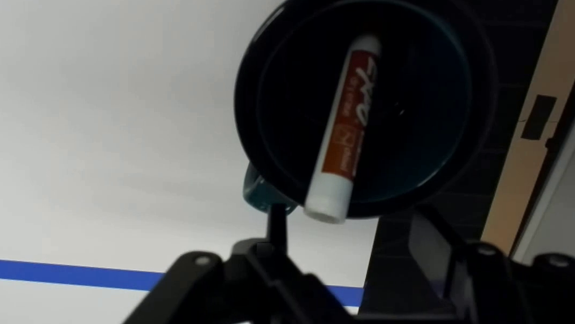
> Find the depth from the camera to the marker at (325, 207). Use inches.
6.5 in
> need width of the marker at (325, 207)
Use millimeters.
17 mm
